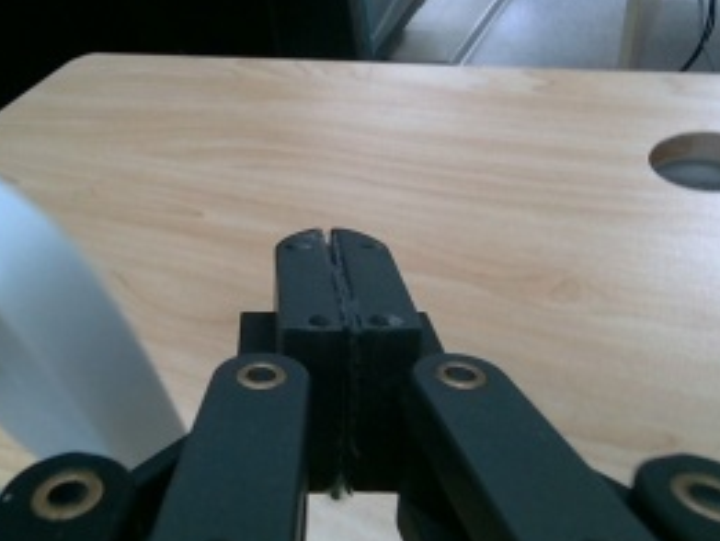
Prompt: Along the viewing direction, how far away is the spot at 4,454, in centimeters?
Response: 25

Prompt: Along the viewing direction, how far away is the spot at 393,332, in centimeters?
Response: 8

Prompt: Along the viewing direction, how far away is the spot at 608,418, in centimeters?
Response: 23

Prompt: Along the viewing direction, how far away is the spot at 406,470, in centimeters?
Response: 8

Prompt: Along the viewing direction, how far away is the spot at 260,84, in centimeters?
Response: 46

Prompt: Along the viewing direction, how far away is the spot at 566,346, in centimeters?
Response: 25

